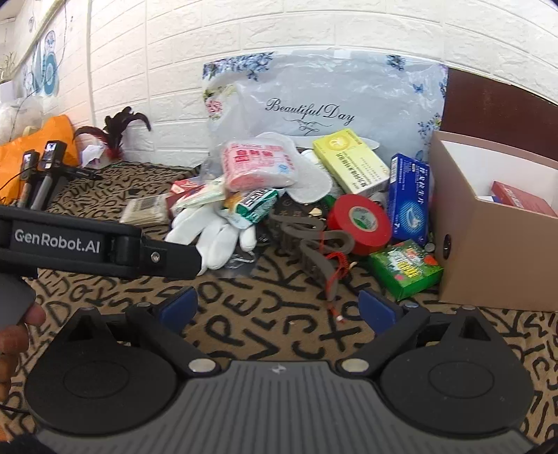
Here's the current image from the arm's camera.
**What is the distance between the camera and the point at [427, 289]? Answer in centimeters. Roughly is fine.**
I'd say 24 cm.

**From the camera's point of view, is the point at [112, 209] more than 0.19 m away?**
Yes

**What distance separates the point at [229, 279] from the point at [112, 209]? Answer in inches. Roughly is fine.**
Estimated: 12 in.

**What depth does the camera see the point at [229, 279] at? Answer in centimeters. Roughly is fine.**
26 cm from the camera.

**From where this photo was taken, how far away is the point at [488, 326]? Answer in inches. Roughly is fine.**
Looks like 3 in.

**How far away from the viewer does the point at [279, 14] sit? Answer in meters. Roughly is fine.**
The depth is 0.38 m.

